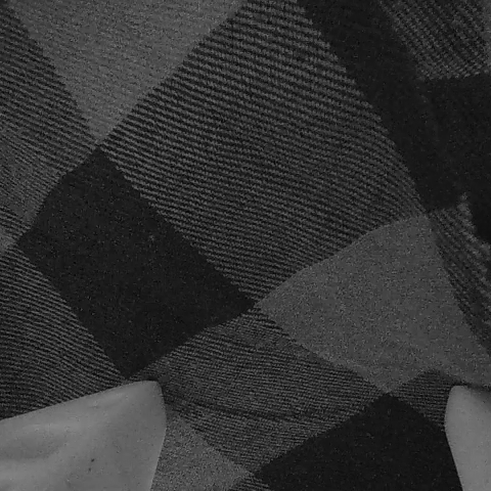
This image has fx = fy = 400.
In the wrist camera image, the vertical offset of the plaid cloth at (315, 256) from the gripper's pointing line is 3.6 centimeters up.
